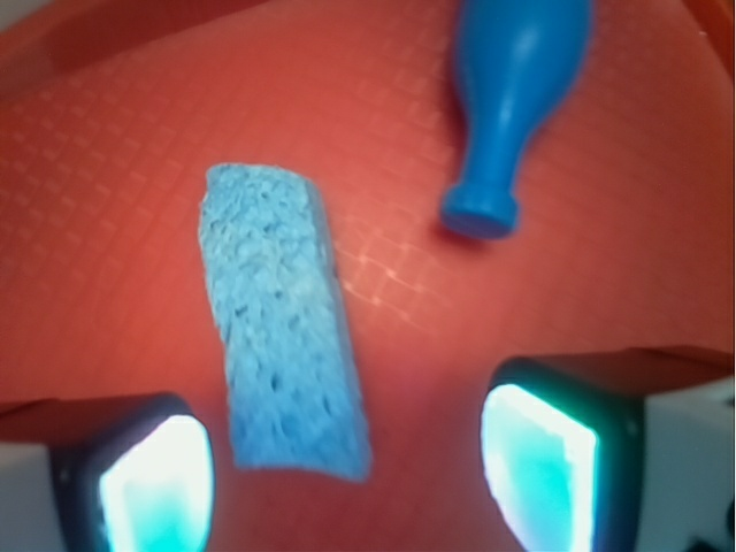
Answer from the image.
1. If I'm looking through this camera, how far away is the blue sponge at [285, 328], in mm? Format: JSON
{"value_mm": 79}
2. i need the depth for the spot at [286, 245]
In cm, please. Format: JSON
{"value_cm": 8.2}
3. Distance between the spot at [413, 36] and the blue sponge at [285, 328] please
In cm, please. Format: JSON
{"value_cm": 9.3}
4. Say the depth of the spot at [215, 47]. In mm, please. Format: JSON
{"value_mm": 109}
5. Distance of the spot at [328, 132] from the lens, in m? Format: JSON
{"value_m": 0.106}
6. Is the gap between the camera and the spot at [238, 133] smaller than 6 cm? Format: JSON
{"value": false}
